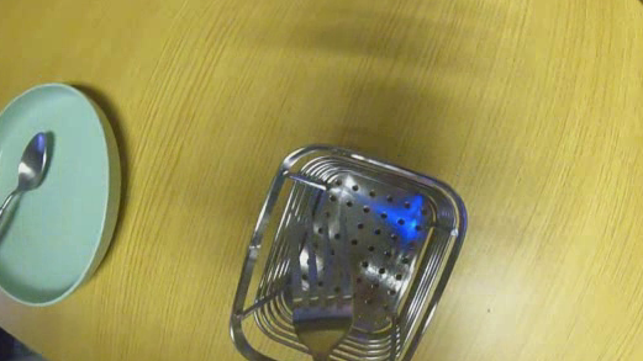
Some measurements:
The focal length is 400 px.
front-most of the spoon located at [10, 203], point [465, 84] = point [465, 84]
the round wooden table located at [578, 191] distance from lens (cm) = 21.8
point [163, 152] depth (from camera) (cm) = 27.2
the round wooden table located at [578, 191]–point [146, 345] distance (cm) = 32.4
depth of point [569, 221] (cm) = 21.6
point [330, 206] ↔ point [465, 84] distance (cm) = 12.5
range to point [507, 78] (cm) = 23.7
